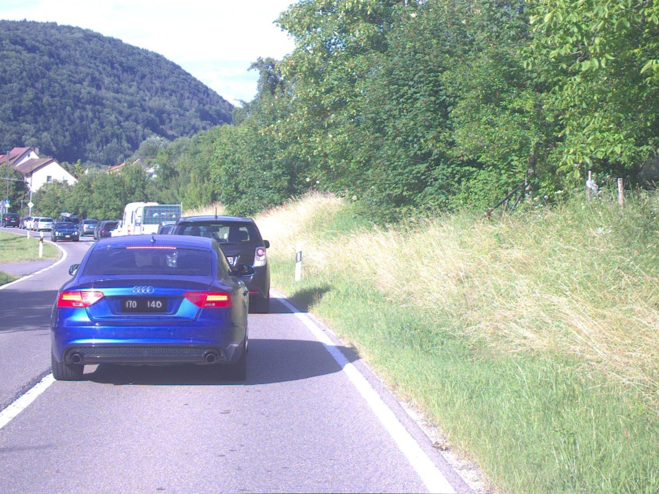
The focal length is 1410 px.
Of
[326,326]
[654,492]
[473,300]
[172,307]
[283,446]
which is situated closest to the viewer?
[654,492]

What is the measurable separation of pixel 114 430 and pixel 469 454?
2.63 metres

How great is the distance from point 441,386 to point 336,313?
10426mm

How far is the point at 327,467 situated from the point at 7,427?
286 cm

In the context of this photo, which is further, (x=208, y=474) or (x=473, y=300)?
(x=473, y=300)

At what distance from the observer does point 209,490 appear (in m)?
8.04

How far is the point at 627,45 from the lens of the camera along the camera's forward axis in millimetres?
16817

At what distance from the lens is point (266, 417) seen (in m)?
11.2

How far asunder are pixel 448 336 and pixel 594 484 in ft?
30.0

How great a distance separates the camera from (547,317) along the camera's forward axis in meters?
14.8

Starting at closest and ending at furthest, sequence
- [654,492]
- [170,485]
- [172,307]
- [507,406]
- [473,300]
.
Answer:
[654,492] < [170,485] < [507,406] < [172,307] < [473,300]

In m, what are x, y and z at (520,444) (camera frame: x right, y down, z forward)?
(1.25, 1.29, 9.26)

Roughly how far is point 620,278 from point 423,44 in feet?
74.4

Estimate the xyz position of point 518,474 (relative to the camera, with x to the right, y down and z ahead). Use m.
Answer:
(1.08, 1.29, 8.05)

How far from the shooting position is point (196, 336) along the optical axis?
12.3 metres

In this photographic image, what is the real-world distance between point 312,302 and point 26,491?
18.5 metres

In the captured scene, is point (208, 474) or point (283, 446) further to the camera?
point (283, 446)

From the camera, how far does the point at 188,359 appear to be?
40.6ft

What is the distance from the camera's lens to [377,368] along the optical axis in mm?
15014

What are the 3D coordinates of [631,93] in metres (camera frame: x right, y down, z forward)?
(3.90, -1.96, 18.19)

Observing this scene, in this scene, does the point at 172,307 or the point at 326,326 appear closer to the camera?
the point at 172,307

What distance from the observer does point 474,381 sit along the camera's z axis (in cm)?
1234

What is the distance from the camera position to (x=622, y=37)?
18182 mm
